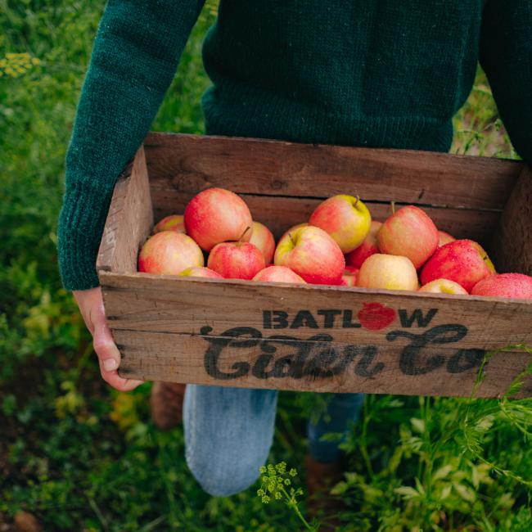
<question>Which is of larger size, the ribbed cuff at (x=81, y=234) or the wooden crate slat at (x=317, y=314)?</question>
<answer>The wooden crate slat</answer>
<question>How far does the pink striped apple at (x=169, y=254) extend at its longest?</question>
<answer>72 millimeters</answer>
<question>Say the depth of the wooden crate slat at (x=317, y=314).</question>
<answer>831 millimeters</answer>
